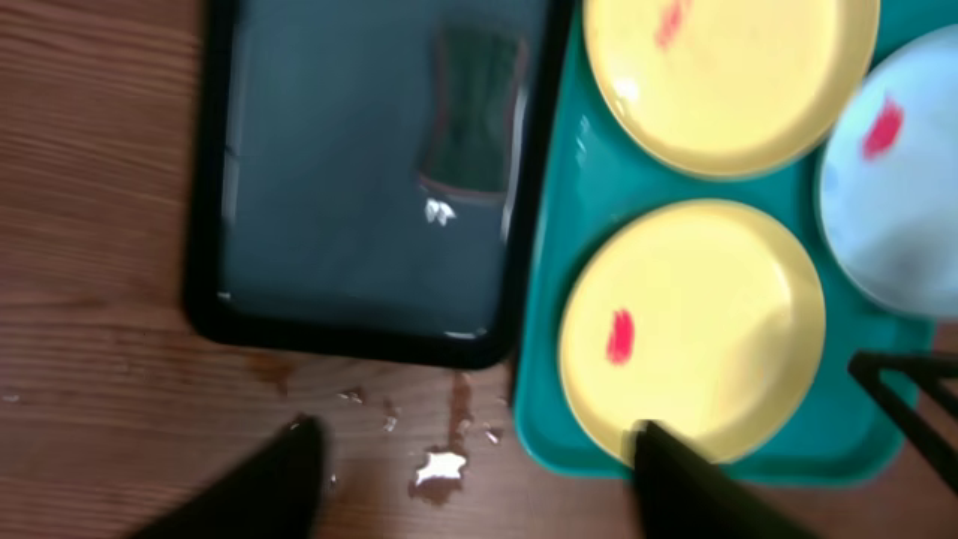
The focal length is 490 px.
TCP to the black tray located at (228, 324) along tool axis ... 0.171 m
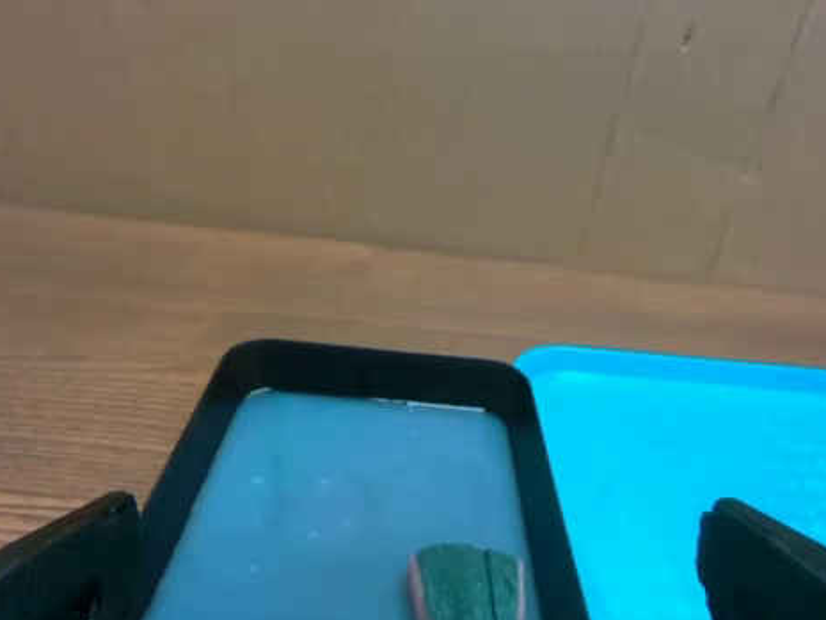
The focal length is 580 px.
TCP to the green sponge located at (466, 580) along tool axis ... 0.103 m
